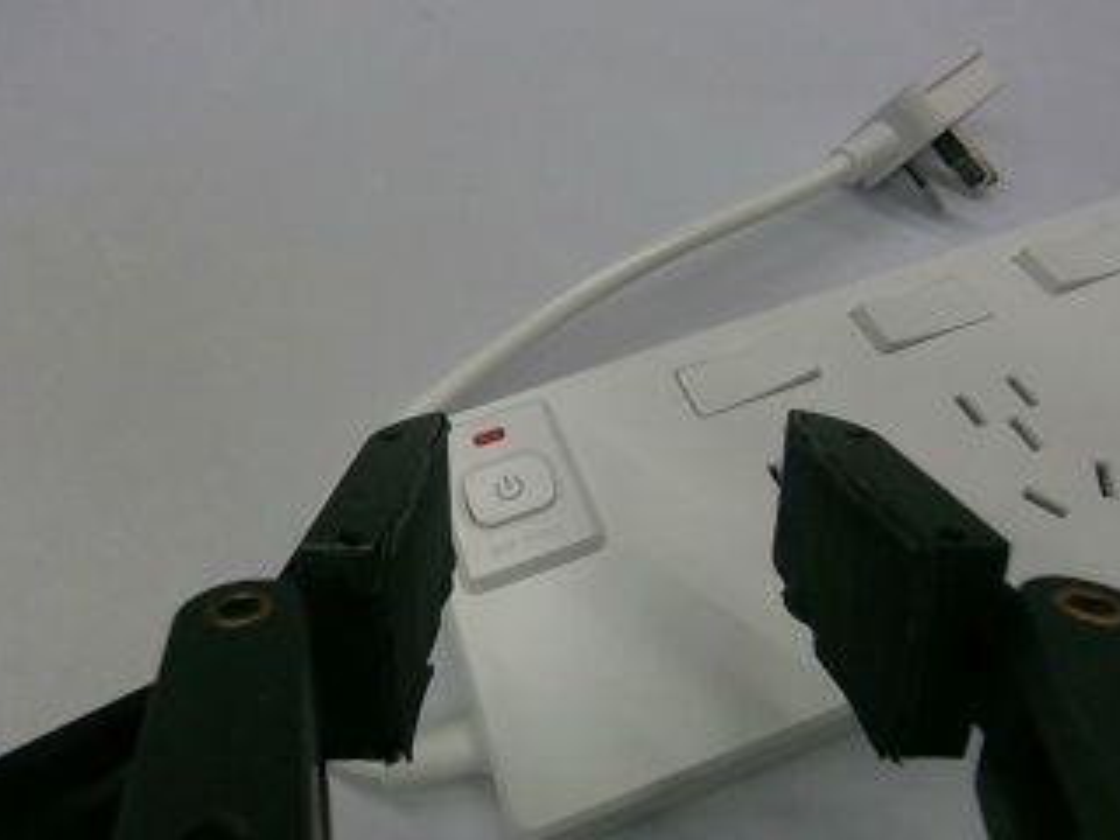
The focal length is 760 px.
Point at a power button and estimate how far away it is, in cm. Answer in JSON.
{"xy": [509, 491], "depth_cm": 15.3}
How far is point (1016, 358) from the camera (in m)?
0.16
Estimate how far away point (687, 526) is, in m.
0.15
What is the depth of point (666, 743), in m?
0.13
